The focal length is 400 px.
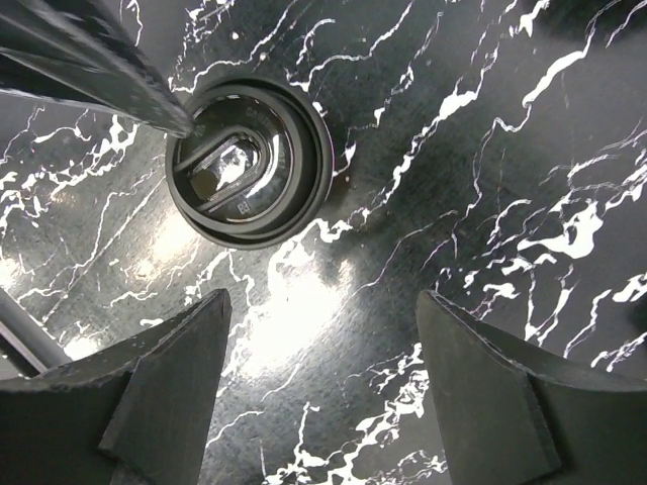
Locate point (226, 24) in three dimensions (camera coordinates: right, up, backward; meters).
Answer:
(-0.076, 0.167, -0.296)

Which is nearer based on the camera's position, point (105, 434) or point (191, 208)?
point (105, 434)

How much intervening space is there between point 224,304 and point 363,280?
166mm

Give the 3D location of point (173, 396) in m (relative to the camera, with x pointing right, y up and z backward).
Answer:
(-0.037, -0.036, -0.094)

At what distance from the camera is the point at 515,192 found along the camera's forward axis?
0.28 metres

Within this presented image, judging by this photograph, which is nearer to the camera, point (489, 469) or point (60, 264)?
point (489, 469)

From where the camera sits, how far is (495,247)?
0.28 meters

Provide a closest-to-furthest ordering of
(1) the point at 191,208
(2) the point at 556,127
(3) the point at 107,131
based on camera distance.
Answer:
(1) the point at 191,208
(2) the point at 556,127
(3) the point at 107,131

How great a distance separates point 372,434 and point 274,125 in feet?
0.79

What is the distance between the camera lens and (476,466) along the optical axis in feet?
0.30

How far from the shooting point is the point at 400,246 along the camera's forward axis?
0.29 meters

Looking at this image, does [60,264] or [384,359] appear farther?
[60,264]

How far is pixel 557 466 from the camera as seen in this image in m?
0.06

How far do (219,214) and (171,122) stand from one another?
0.06 meters

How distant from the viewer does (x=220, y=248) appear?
1.014 ft

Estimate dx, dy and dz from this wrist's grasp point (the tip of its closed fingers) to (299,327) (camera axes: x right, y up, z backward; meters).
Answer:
(-0.020, -0.043, -0.156)

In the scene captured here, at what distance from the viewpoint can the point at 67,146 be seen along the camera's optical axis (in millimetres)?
321

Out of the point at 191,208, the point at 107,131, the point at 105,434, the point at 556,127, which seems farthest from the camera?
the point at 107,131

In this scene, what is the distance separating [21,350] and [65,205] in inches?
5.33

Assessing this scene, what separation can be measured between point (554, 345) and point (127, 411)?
0.29m

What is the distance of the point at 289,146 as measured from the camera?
0.623 feet

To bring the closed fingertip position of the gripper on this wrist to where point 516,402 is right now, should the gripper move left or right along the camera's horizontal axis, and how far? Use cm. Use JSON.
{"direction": "right", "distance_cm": 3.6}

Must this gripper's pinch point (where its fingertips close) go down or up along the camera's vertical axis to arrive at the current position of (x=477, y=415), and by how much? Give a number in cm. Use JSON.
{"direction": "down", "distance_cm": 1.9}

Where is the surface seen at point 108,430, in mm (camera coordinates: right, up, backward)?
(-37, -31, -67)

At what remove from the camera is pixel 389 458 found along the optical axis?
0.30 meters

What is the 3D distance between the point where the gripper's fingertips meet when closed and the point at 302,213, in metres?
0.07

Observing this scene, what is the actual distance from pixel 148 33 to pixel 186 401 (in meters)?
0.31
